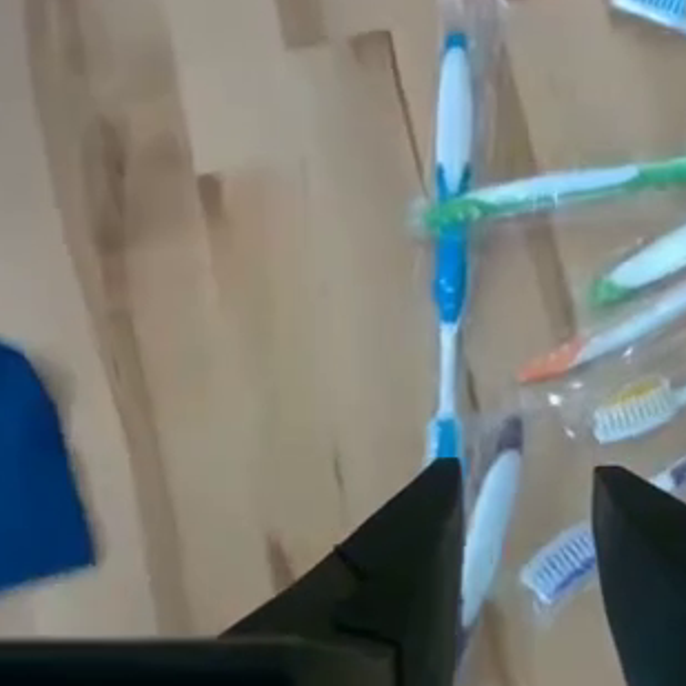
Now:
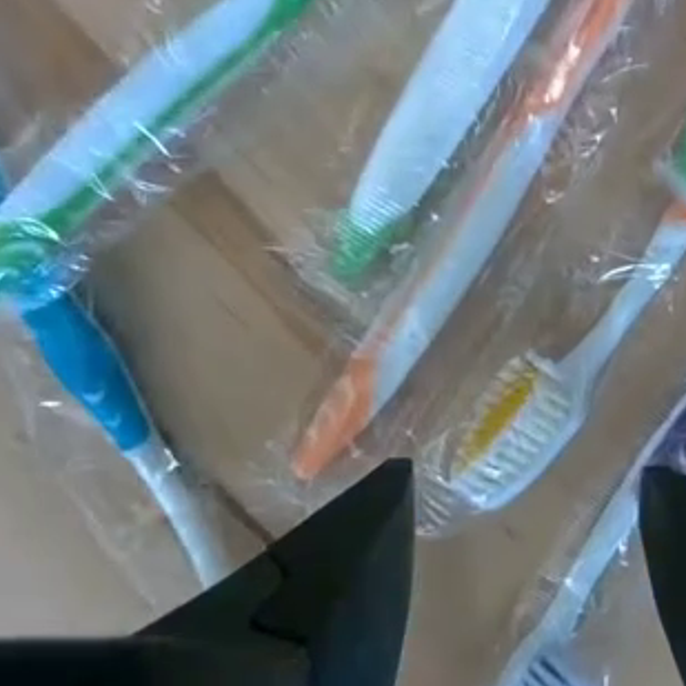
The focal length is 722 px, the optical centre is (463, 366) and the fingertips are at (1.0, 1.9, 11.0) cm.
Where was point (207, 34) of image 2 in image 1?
[591, 176]
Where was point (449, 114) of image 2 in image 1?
[673, 260]
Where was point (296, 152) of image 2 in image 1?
[593, 239]
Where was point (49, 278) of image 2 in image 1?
[464, 232]
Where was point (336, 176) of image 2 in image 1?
[608, 259]
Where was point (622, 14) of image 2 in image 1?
out of view
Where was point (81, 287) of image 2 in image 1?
[468, 244]
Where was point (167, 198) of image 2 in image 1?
[525, 229]
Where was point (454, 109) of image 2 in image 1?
[676, 259]
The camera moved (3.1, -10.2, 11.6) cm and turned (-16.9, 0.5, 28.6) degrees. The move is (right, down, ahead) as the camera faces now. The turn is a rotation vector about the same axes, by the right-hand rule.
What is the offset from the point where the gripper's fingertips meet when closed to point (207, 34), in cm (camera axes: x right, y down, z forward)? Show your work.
In image 1: (591, 176)
Lens distortion: small
Corrected for the turn = (591, 176) rotated by (16.9, -0.5, -28.6) degrees = (423, -114)
Disparity in x = 423 − 207 = 216 px
Pixels from centre = 423 − 463 = -40 px
Depth = (focal length × move right − pixels from centre × move ahead) ÷ disparity = (722 × 3.1 − (-40) × 11.6) ÷ 216 = (2238.2 − (-464)) ÷ 216 = 2702.2 ÷ 216 = 12.5 cm
Right of the camera = (x − centre x) × depth ÷ focal length = (207 − 463) × 12.5 ÷ 722 = -4.4 cm
Down from the camera = (y − centre y) × depth ÷ focal length = (34 − 366) × 12.5 ÷ 722 = -5.7 cm
From the fingertips = (right, down, depth) − fingertips = (-4.4, -5.7, 12.5) − (1.0, 1.9, 11.0) = (-5.4, -7.6, 1.5) cm
Between the fingers? no
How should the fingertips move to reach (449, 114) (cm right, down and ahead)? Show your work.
In image 1: (673, 260)
Lens distortion: small
Corrected for the turn = (673, 260) rotated by (16.9, -0.5, -28.6) degrees = (549, -66)
Disparity in y = -66 − 114 = -180 px
Pixels from centre = -66 − 366 = -432 px
Depth = (focal length × move down − pixels from centre × move ahead) ÷ disparity = (722 × (-10.2) − (-432) × 11.6) ÷ (-180) = (-7364.4 − (-5011.2)) ÷ (-180) = -2353.2 ÷ (-180) = 13.1 cm
Right of the camera = (x − centre x) × depth ÷ focal length = (449 − 463) × 13.1 ÷ 722 = -0.3 cm
Down from the camera = (y − centre y) × depth ÷ focal length = (114 − 366) × 13.1 ÷ 722 = -4.6 cm
From the fingertips = (right, down, depth) − fingertips = (-0.3, -4.6, 13.1) − (1.0, 1.9, 11.0) = (-1.3, -6.5, 2.1) cm
Between the fingers? no
